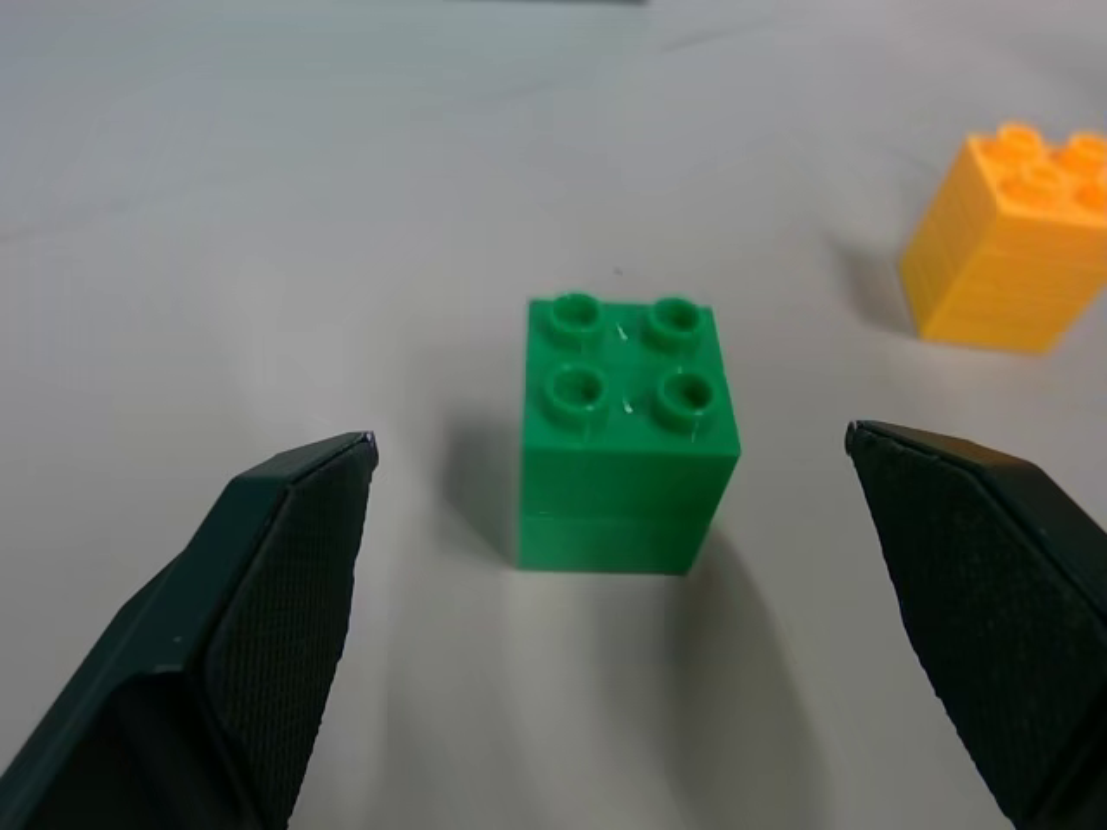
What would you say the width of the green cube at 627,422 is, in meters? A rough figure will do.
0.03 m, roughly.
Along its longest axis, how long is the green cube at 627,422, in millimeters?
Around 48 mm long.
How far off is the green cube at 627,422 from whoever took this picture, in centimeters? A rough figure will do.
Approximately 10 cm.
